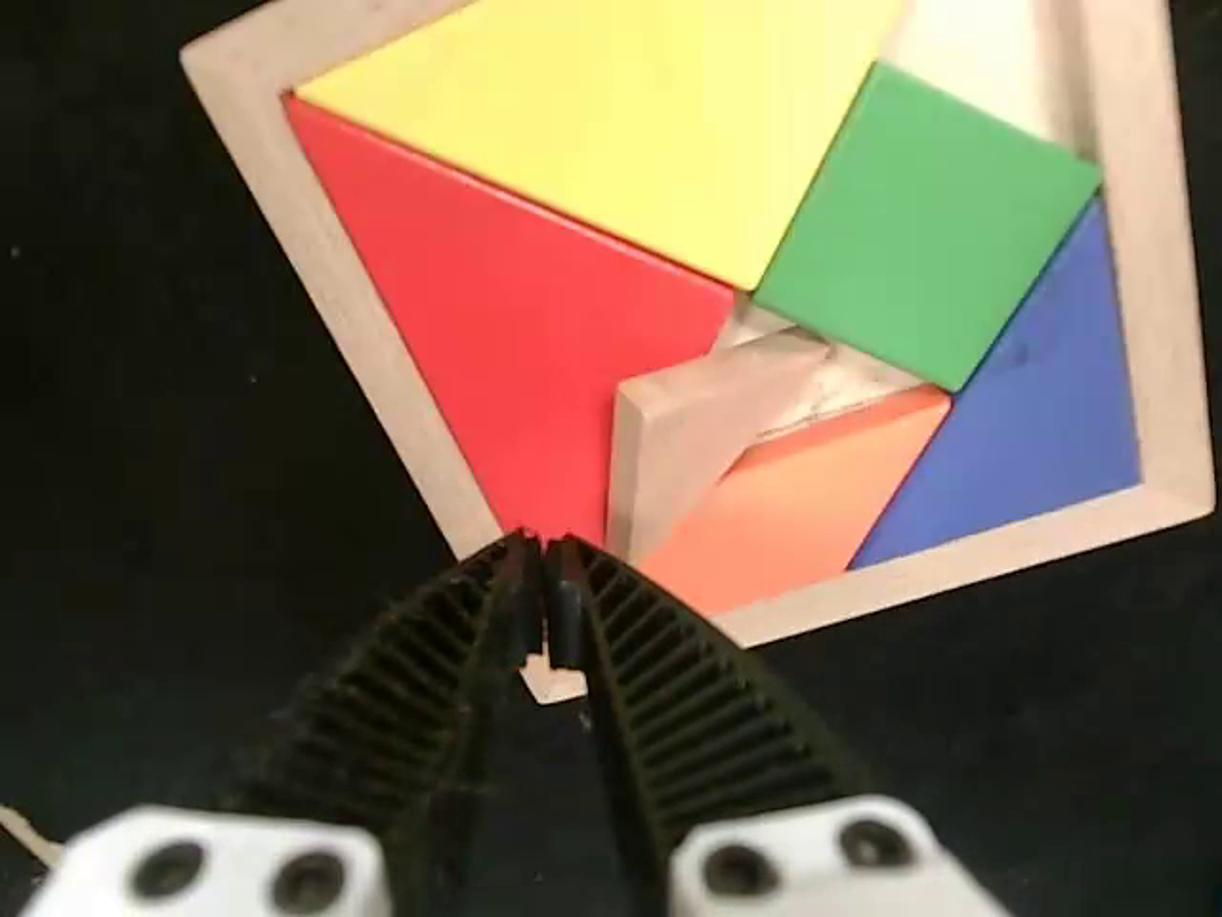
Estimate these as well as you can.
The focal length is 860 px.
Input: Could you tell me whether the green square would fit into a gap 60 millimetres wide? Return a boolean.
Output: true
Input: Now determine: the yellow triangle at pixel [631, 113] or the square wooden tray, which is farther from the camera?
Output: the square wooden tray
